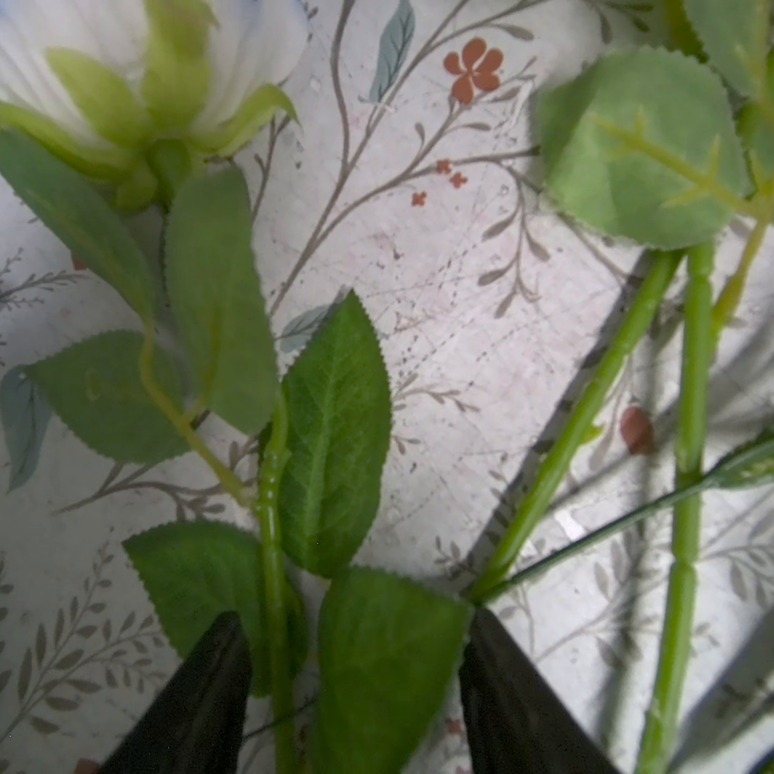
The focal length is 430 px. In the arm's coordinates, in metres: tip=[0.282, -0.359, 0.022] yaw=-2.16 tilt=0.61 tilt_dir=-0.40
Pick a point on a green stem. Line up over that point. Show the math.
Green stem: at (275, 557)
Going straight down, the gripper lands at: (354, 612)
Gap right in the picture ≈ -0.019 m
Gap up in the picture ≈ 0.012 m
Picture right, in the arm's axes = (cos(yaw), sin(yaw)) = (cos(-2.16), sin(-2.16)) = (-0.556, -0.831)
Picture up, in the arm's axes = (-sin(yaw), cos(yaw)) = (0.831, -0.556)
Move = gap right × picture right + gap up × picture up = -0.019 × (-0.556, -0.831) + 0.012 × (0.831, -0.556) = (0.021, 0.009) m
Target = tip + move = (0.282, -0.359) + (0.021, 0.009) = (0.303, -0.350) m
Length of the move = √(0.021² + 0.009²) = 0.023 m
Lined up before the move (within 0.02 m)? 0.023 ≥ 0.02, so no
